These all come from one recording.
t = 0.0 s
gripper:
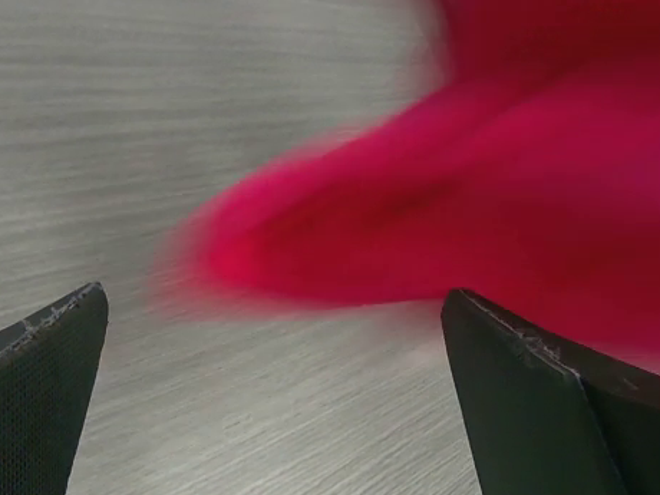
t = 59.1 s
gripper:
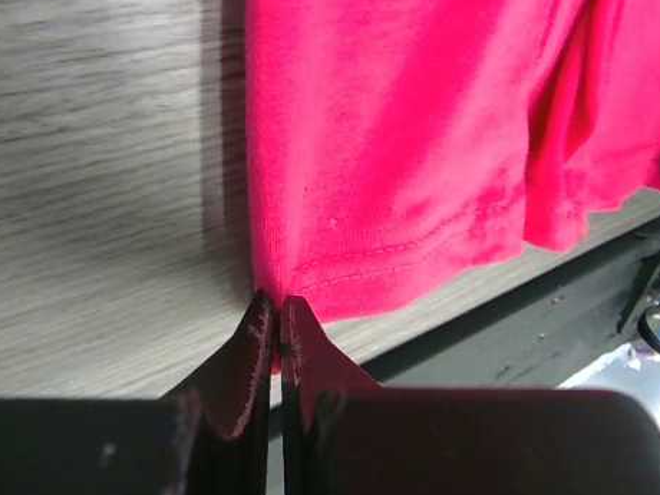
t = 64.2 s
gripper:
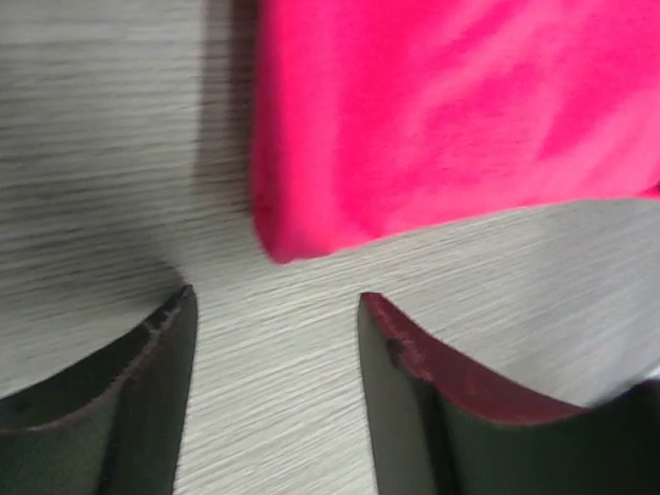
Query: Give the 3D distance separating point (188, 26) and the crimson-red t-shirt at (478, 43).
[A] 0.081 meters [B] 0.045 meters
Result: [A] 0.081 meters
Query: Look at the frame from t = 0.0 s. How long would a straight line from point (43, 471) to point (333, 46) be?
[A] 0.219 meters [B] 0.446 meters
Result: [B] 0.446 meters
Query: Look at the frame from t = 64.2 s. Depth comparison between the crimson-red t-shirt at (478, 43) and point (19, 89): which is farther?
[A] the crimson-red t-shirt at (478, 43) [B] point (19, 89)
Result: [A] the crimson-red t-shirt at (478, 43)
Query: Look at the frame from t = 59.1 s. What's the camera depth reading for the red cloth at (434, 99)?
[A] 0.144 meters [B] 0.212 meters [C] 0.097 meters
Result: [A] 0.144 meters
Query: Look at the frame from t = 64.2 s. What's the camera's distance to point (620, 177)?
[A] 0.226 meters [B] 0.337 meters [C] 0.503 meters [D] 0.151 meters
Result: [A] 0.226 meters
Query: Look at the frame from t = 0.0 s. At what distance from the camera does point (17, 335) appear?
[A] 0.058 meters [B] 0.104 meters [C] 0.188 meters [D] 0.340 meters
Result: [B] 0.104 meters
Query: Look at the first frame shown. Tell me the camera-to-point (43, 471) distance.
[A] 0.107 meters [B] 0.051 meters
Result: [A] 0.107 meters
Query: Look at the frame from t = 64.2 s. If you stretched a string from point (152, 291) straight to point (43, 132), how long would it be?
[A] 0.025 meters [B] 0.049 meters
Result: [B] 0.049 meters
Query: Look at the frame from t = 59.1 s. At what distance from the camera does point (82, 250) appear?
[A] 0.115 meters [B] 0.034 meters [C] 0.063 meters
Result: [A] 0.115 meters
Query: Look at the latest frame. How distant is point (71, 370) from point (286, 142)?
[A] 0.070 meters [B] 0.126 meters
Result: [A] 0.070 meters
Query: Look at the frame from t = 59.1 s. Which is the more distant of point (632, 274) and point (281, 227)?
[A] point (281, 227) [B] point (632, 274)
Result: [B] point (632, 274)
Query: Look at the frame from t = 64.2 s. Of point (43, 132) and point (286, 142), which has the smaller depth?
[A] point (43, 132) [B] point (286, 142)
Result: [A] point (43, 132)
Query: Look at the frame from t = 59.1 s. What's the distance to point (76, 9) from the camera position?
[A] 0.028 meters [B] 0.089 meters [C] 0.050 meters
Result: [B] 0.089 meters
